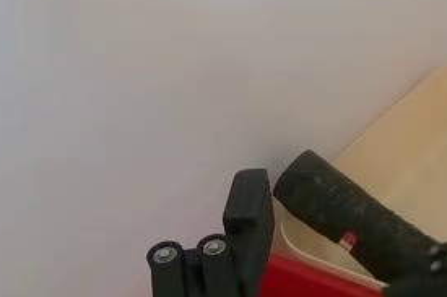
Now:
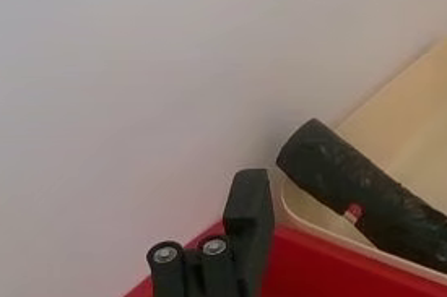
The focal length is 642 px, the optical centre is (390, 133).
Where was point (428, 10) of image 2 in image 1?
[420, 43]
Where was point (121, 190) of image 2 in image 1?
[125, 228]
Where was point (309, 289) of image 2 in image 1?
out of view
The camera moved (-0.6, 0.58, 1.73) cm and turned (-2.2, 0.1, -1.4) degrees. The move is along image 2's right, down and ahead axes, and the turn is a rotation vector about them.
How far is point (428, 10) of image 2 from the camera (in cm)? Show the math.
Match in image 1: (420, 43)
Lens distortion: small
Corrected for the turn = (420, 43) rotated by (2.2, -0.1, 1.4) degrees = (422, 18)
Shift in y = 18 - 10 = 8 px, too small to triangulate
Depth by eye ≈ 66.4 cm
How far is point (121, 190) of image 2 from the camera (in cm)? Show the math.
Match in image 1: (125, 228)
Lens distortion: small
Corrected for the turn = (125, 228) rotated by (2.2, -0.1, 1.4) degrees = (123, 197)
Shift in y = 197 - 190 = 7 px, too small to triangulate
Depth by eye ≈ 39.3 cm
